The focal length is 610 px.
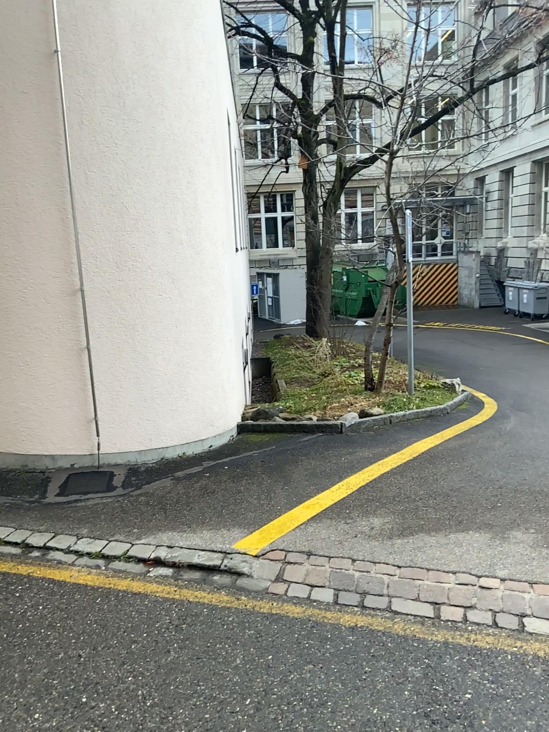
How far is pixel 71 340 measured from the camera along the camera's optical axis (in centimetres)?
422

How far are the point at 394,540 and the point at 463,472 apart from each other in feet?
4.27

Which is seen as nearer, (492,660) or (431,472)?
(492,660)

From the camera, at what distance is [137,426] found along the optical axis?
453 cm

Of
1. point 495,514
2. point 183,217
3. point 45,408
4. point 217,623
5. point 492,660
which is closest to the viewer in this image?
point 492,660

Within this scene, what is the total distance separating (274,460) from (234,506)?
86cm

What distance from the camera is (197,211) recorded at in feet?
15.5

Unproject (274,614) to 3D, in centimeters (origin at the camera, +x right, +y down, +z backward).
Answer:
(1, 111, -263)

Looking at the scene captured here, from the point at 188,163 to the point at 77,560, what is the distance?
2932 mm

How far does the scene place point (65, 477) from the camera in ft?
13.8

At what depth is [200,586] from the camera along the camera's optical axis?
113 inches

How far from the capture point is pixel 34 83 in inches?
153

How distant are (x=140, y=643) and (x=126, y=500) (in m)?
1.48

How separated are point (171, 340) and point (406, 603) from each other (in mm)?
2651

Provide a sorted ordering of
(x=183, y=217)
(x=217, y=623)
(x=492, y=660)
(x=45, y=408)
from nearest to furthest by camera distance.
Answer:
(x=492, y=660) < (x=217, y=623) < (x=45, y=408) < (x=183, y=217)

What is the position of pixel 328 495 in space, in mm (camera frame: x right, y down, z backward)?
(356, 877, -3902)

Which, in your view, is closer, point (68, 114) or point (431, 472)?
point (68, 114)

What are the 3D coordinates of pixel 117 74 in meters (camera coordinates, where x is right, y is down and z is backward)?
(-1.05, -1.90, -4.09)

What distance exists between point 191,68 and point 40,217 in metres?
1.62

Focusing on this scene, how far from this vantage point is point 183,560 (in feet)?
10.2

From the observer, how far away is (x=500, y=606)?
265cm

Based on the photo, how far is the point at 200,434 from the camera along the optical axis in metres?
4.90
